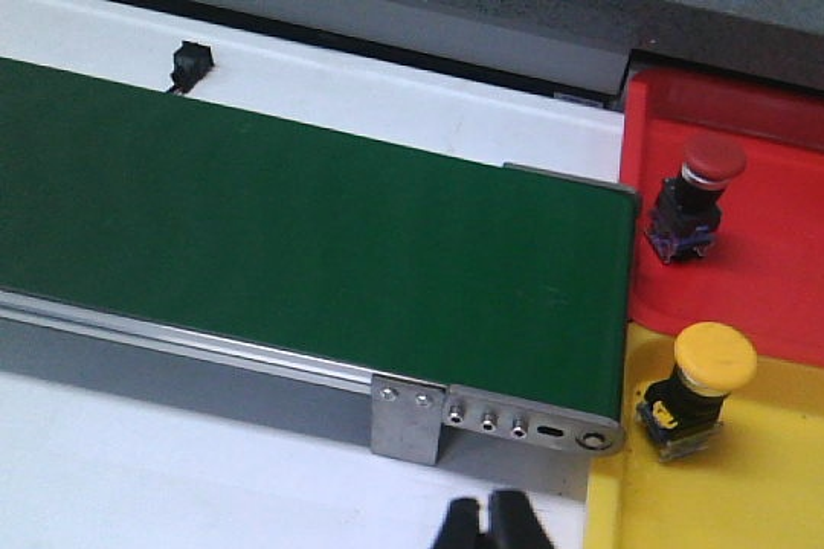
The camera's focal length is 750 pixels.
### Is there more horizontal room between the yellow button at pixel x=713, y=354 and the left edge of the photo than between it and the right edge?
yes

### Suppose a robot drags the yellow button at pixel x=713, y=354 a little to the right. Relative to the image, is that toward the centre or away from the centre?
away from the centre

